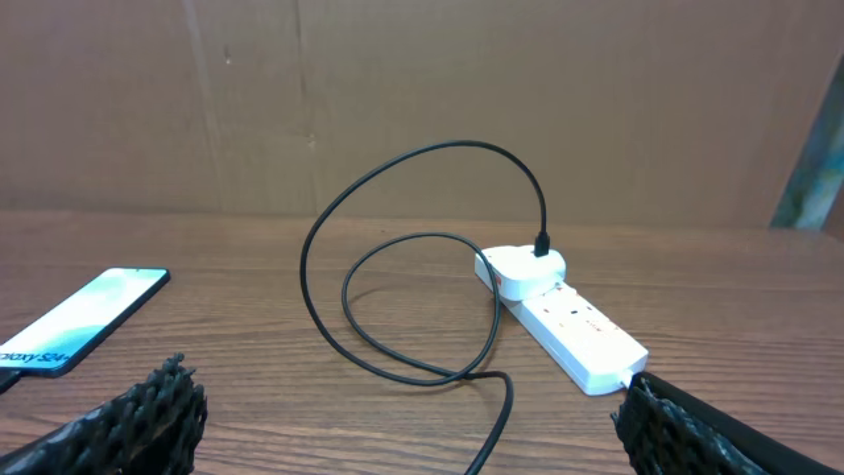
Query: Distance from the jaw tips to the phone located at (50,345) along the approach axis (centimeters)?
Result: 22.0 centimeters.
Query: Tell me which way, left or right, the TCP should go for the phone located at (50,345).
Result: Left.
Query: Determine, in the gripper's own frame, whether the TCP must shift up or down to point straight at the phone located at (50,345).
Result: Down.
